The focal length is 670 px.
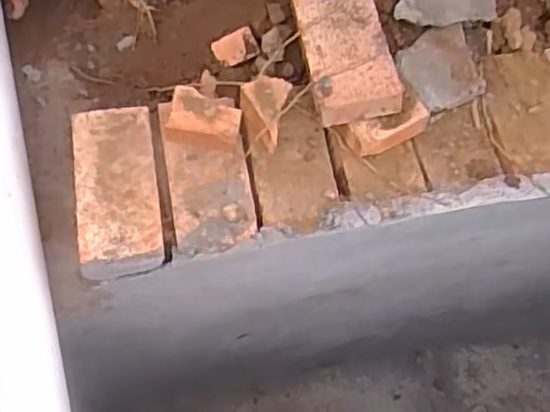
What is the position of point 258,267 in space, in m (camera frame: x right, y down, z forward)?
(-0.024, 0.091, 0.979)

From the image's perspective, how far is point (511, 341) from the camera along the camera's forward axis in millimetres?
2247

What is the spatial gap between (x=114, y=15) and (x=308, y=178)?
1.571 ft

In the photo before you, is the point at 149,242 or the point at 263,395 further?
the point at 263,395

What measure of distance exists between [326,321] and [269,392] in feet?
2.73

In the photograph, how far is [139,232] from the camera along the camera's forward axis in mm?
905

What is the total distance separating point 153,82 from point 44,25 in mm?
291

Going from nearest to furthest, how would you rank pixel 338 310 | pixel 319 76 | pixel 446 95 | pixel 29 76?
pixel 319 76
pixel 446 95
pixel 29 76
pixel 338 310

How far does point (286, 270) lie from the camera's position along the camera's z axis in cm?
102.3

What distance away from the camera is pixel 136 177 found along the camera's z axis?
3.069 ft

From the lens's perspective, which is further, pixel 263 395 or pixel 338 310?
pixel 263 395

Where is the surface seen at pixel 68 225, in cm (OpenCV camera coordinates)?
(-33.7, 3.2, 107.7)

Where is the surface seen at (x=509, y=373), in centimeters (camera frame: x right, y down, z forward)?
(77.2, 55.2, 224.3)

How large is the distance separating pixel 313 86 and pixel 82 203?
0.35 meters

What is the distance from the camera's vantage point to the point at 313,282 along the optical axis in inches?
44.69

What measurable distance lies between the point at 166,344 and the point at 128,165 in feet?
1.67

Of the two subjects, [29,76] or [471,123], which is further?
[29,76]

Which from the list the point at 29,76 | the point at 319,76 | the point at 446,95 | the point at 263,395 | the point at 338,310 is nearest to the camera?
the point at 319,76

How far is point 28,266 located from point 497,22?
31.50 inches

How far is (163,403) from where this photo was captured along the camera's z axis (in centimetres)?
215.8

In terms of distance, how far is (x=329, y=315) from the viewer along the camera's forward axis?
1408mm

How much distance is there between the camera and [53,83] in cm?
121.7

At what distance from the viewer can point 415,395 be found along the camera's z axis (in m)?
2.18
